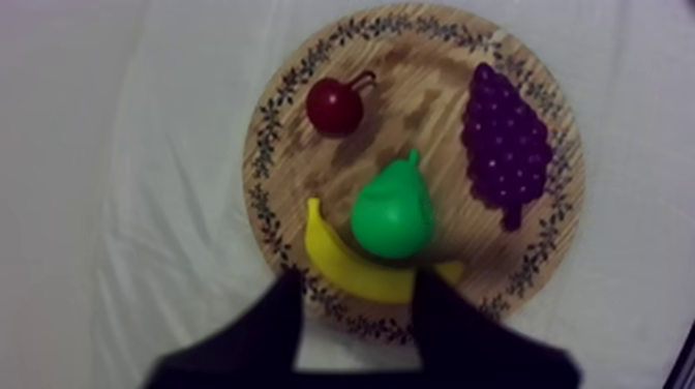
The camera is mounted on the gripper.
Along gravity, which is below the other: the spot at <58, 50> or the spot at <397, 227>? The spot at <397, 227>
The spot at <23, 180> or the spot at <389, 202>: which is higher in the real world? The spot at <23, 180>
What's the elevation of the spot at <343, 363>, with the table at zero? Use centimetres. 0.0cm
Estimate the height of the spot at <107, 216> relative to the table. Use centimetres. 0.0cm
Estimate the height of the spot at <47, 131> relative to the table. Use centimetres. 11.0cm
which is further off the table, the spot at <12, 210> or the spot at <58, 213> The spot at <12, 210>
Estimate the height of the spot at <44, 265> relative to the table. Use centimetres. 9.2cm
